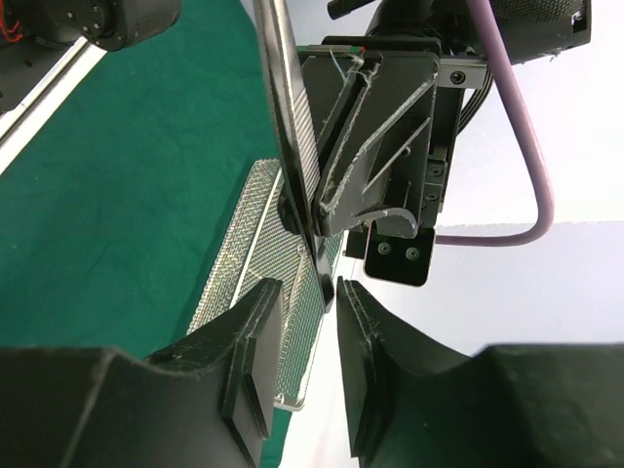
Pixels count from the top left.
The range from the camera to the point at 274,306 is 121 mm.
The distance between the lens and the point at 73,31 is 332 mm.
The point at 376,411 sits 67 mm from the camera.
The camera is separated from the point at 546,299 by 757 mm.
